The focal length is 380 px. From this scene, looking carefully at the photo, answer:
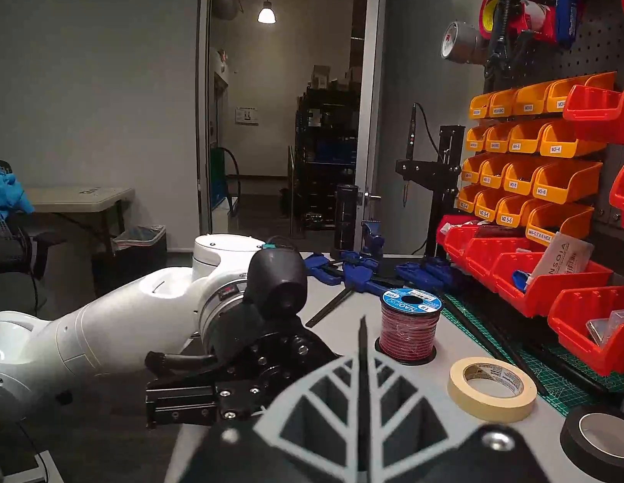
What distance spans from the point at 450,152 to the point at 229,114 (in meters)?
4.649

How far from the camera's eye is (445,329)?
0.646 metres

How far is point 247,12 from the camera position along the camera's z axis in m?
4.700

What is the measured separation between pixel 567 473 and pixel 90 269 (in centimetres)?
259.9

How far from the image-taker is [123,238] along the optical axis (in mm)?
2360

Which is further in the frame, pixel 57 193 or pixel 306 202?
pixel 306 202

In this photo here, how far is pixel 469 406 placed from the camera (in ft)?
1.396

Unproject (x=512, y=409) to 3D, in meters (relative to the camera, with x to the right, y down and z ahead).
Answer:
(0.236, 0.201, 0.402)

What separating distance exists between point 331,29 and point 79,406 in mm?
4870

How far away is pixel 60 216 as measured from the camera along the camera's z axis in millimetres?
2197

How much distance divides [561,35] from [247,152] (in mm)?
4941

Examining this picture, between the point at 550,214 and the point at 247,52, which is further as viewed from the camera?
the point at 247,52

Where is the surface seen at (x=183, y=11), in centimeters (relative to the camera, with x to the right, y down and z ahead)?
(-82.1, -143.1, 229.4)

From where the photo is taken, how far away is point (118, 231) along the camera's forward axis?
255.0 cm

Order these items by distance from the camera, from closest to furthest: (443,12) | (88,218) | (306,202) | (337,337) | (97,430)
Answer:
(337,337)
(443,12)
(97,430)
(88,218)
(306,202)

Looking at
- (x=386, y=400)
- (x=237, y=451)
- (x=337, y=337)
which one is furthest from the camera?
(x=337, y=337)

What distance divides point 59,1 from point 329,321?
286.8cm

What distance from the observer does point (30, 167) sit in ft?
8.233

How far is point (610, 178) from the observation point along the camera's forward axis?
529 millimetres

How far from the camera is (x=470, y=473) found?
5.9 cm

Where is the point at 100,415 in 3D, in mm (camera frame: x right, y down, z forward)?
(-982, 784, 1651)

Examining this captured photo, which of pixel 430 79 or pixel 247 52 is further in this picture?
pixel 247 52

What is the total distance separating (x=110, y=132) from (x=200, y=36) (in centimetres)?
85.7
